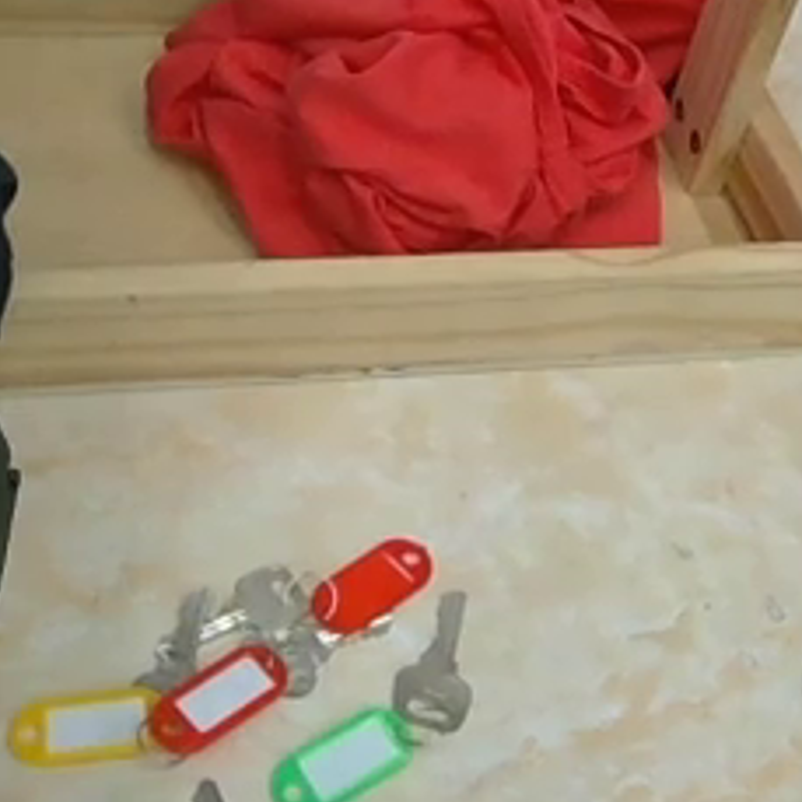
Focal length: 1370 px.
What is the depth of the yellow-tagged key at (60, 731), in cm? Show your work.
Physical span: about 4.2 cm
Opposite edges: (8, 738), (146, 720)
Span in the image = sqrt((146 - 8)^2 + (738 - 720)^2) = 139 px
Depth = focal length * physical span / span in the image = 1370 * 4.2 / 139 = 41.4 cm
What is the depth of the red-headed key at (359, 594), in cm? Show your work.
Physical span: about 4.6 cm
Opposite edges: (319, 623), (422, 550)
Span in the image = sqrt((422 - 319)^2 + (623 - 550)^2) = 126 px
Depth = focal length * physical span / span in the image = 1370 * 4.6 / 126 = 50.0 cm
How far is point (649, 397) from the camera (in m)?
0.555
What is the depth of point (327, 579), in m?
0.469
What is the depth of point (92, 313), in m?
0.489
